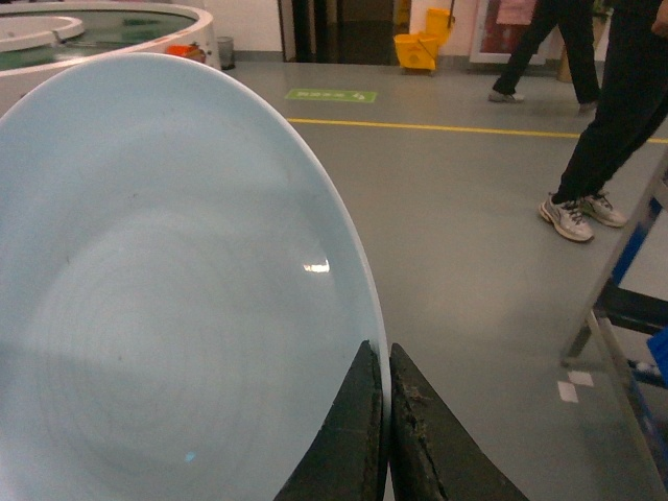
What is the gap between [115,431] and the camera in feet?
0.427

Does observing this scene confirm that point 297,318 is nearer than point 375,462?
No

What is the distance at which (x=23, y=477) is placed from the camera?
0.440 feet

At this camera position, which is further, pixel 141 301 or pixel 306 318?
pixel 141 301

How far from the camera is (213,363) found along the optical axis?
121 millimetres

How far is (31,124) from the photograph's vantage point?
0.133 metres

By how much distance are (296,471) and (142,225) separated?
4.07 inches

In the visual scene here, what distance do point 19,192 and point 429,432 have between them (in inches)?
5.98

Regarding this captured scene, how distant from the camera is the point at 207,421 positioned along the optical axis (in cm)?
11.9

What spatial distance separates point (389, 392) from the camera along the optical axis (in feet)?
0.273

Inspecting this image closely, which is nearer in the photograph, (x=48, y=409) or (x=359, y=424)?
(x=359, y=424)

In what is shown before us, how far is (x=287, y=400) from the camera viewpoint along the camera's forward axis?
109 millimetres

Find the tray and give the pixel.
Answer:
(179,293)

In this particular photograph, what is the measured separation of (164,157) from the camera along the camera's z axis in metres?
0.130

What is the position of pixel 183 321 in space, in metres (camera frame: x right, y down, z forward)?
(-0.047, 0.019, 0.126)

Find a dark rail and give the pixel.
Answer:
[633,302]

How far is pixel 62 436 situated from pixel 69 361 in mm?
24

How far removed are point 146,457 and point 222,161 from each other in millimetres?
91

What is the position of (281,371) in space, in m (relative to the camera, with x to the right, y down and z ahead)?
(-0.016, 0.030, 0.112)
